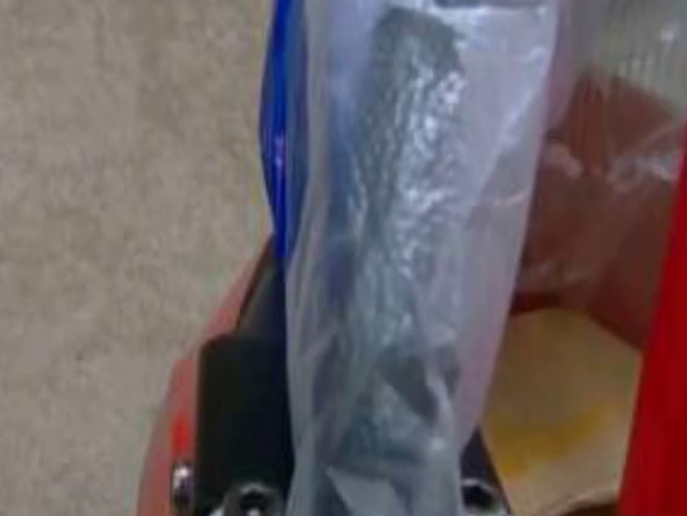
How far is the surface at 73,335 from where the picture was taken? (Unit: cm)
45.8 cm

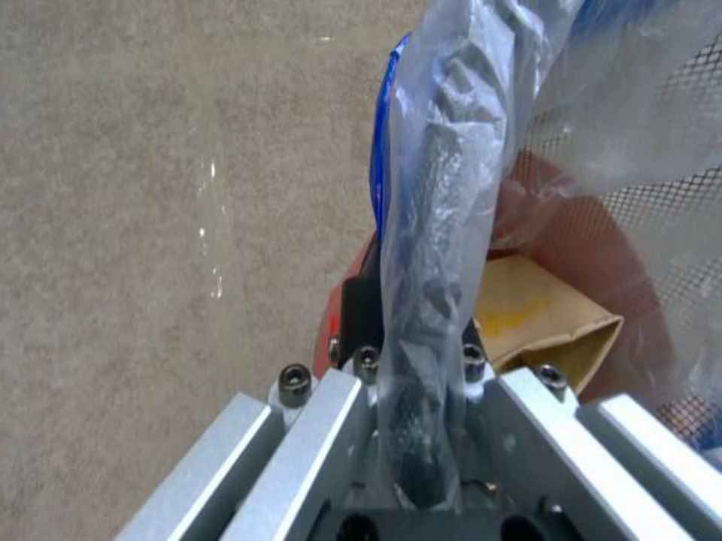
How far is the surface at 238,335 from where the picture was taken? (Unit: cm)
42.5 cm

